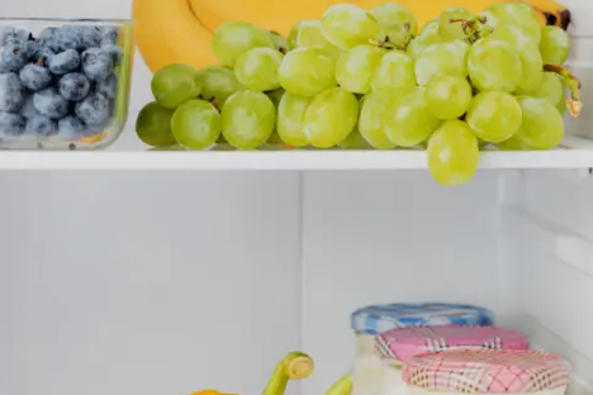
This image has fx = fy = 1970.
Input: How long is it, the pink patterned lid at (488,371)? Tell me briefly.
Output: It measures roughly 7.8 centimetres.
